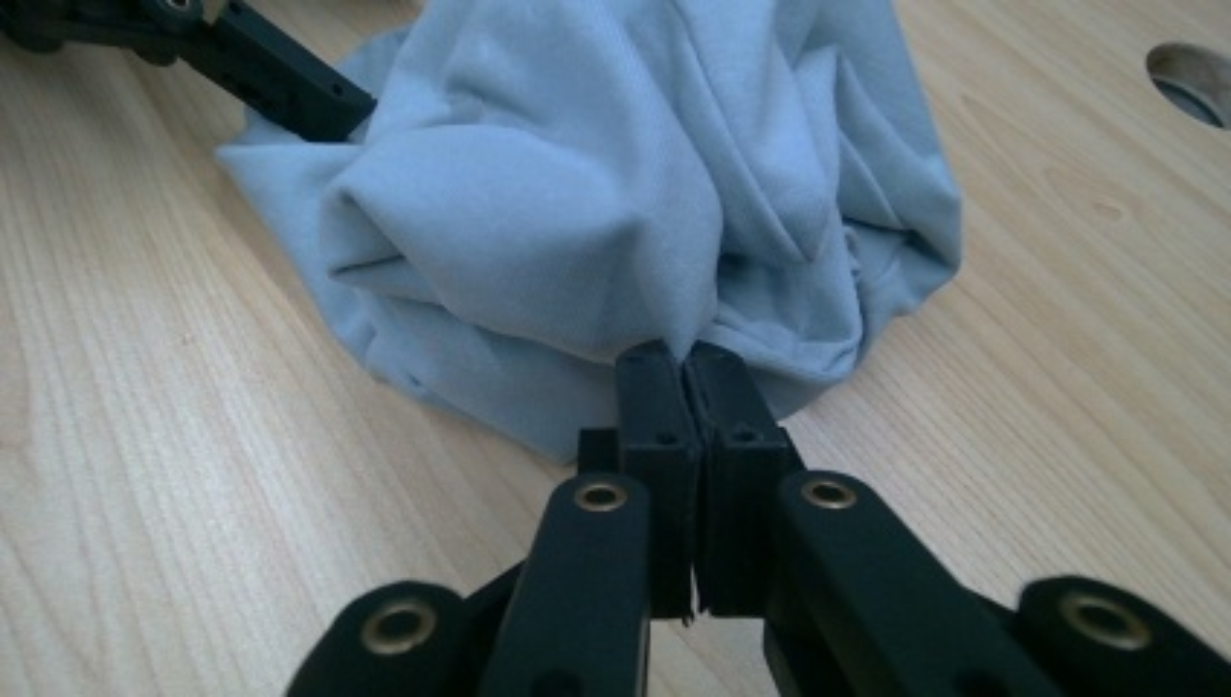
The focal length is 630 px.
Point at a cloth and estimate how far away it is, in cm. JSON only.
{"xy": [634, 169], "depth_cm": 8.8}
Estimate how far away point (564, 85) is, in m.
0.093
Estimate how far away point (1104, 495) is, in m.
0.162
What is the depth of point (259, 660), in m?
0.122
